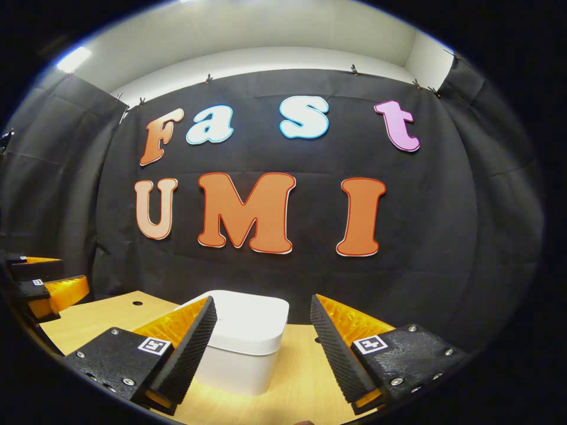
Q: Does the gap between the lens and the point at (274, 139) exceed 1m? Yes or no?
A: No.
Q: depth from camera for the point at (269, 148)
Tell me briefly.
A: The point at (269, 148) sits 0.628m from the camera.
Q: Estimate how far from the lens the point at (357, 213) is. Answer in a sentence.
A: Seen from the camera, the point at (357, 213) lies at a depth of 0.604m.
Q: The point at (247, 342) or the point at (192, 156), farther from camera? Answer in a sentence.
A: Ranking the point at (247, 342) and the point at (192, 156) by depth, the farther comes out as the point at (192, 156).
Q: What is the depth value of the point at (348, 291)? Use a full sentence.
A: The camera's distance to the point at (348, 291) comes out to 0.619m.
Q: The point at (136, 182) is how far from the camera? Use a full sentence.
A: The camera's distance to the point at (136, 182) comes out to 0.704m.
